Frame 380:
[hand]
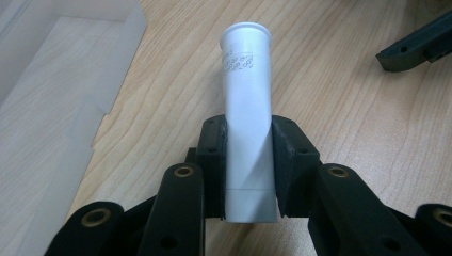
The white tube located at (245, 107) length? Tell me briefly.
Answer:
Around 0.081 m long.
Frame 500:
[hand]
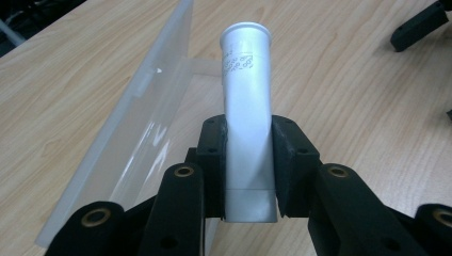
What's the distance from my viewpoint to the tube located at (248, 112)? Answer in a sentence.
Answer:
It's roughly 0.096 m from the lens.
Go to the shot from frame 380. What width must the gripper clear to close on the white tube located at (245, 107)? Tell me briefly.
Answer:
Just about 0.018 m.
